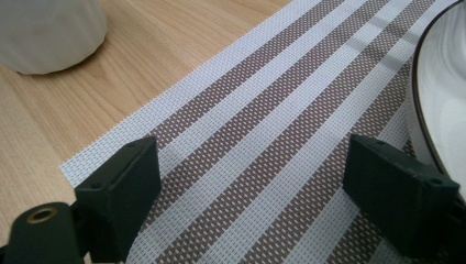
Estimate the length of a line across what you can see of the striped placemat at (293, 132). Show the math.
True size ~ 12.9 cm
Edge pixels: (107, 132), (421, 132)
Apparent size = 421 - 107 = 314 px
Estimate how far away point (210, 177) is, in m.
0.103
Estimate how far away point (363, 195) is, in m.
0.079
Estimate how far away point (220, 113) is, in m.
0.119
